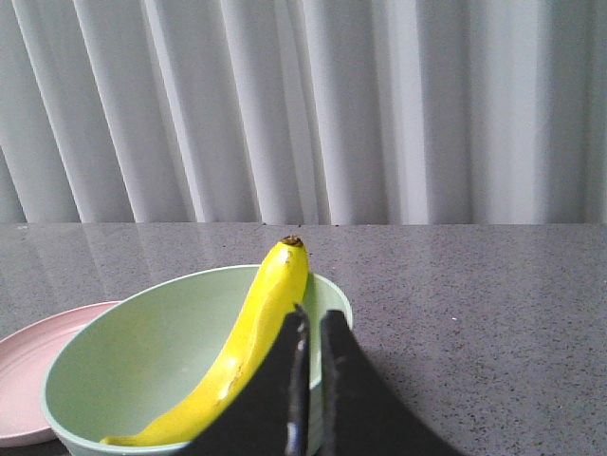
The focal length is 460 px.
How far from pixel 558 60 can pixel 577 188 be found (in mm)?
174

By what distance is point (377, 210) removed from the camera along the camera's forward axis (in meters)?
0.74

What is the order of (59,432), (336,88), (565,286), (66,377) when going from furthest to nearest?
(336,88), (565,286), (66,377), (59,432)

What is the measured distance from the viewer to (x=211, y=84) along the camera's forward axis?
2.408ft

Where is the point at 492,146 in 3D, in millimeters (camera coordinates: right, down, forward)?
(255, -98, 641)

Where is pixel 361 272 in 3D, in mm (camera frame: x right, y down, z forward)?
(68, 67, 574)

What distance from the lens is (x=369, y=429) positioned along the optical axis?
6.7 cm

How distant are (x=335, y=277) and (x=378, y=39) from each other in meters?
0.33

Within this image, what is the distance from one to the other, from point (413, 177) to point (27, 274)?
61.5 cm

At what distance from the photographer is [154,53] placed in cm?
74.8

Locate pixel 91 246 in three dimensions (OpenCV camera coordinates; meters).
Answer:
(-0.379, 0.050, 0.821)

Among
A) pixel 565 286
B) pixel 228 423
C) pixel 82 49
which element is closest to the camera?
pixel 228 423

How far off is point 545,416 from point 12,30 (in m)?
0.94

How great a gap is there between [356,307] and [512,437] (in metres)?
0.21

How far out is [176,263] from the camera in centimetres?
68.7

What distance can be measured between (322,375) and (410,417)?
0.71 inches

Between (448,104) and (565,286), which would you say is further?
(448,104)

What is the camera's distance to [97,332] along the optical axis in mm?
345

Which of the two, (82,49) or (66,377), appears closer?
(66,377)

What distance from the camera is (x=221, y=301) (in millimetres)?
401

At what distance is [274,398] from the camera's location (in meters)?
0.08

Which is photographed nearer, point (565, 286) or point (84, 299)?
point (565, 286)

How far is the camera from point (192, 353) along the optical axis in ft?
1.29
